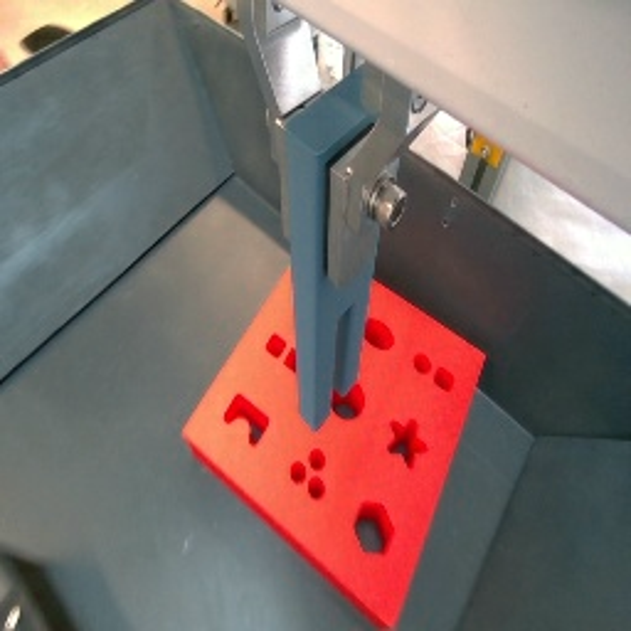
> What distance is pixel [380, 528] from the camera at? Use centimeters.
approx. 37.1 centimeters
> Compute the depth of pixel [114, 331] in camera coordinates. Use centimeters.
approx. 47.6 centimeters
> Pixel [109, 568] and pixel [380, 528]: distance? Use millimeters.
approx. 264 millimeters
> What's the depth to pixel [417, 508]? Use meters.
approx. 0.348 meters
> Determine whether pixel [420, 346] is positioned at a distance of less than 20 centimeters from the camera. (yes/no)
no
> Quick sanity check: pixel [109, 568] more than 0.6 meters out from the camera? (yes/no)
no
